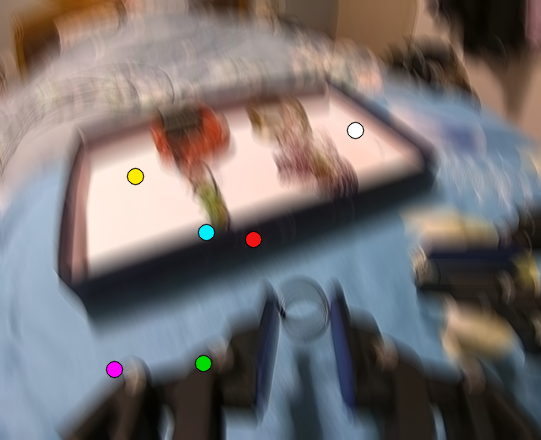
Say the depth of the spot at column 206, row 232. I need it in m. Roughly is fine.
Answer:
The spot at column 206, row 232 sits about 0.16 m away.
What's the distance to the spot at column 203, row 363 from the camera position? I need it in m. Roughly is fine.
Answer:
Somewhere near 0.08 m.
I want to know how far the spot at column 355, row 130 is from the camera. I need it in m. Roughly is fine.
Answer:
0.30 m from the camera.
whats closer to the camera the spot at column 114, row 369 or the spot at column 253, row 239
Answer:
It looks like the spot at column 114, row 369 is nearer.
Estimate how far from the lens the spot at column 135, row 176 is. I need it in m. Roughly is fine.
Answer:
Approximately 0.24 m.
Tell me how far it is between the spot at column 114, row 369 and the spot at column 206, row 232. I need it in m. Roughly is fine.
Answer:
Close to 0.09 m.
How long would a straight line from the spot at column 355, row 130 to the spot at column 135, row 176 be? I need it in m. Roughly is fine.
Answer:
Roughly 0.23 m.
